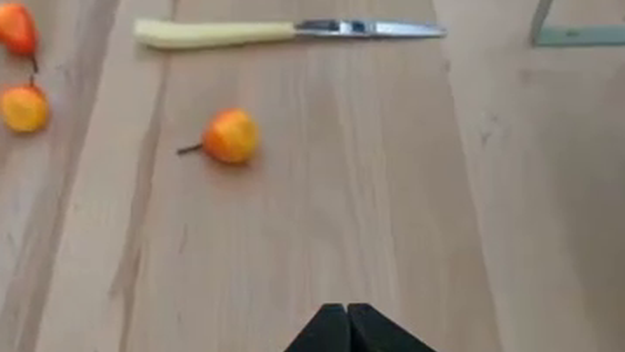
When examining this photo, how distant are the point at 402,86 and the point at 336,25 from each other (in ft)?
0.23

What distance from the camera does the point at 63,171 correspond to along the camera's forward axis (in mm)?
339

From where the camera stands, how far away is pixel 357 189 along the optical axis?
33.4 centimetres

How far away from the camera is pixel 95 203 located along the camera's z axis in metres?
0.33

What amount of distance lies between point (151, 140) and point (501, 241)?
0.714 feet

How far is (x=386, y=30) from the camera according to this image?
409 mm

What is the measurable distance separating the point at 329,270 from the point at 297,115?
111mm

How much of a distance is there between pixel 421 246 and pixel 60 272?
199mm

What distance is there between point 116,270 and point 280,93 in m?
0.16

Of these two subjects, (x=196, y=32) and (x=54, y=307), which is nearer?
(x=54, y=307)

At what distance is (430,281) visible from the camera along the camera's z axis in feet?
0.98

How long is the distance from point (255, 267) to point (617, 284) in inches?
7.55

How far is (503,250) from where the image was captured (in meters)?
0.31

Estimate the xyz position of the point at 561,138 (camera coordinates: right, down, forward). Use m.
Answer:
(0.152, -0.022, 0.357)

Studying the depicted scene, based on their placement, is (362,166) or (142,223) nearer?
(142,223)

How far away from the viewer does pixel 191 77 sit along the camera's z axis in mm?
387

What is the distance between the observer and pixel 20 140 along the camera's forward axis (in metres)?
0.35

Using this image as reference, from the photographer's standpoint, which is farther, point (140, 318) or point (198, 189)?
point (198, 189)

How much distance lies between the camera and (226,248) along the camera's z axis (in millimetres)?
312

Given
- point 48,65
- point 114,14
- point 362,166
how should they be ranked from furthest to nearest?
1. point 114,14
2. point 48,65
3. point 362,166

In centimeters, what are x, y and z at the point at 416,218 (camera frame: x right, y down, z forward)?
(5.8, 2.5, 32.3)

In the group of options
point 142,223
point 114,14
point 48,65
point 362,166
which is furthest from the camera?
point 114,14

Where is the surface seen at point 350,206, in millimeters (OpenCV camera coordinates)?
(21, 18, 328)
